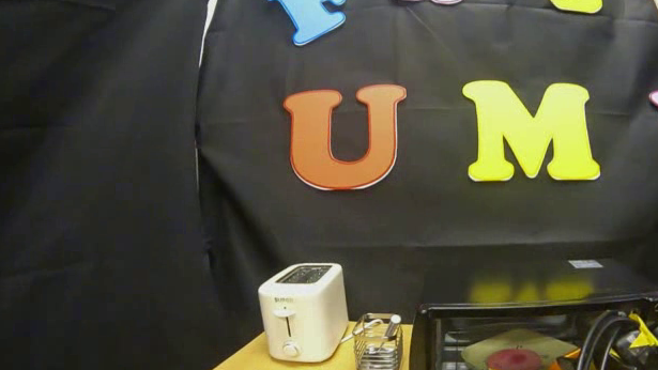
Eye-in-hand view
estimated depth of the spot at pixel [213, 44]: 92.4 cm
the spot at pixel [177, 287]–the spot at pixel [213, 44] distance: 77.3 cm
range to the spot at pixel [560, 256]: 63.6 cm
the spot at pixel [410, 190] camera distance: 77.7 cm
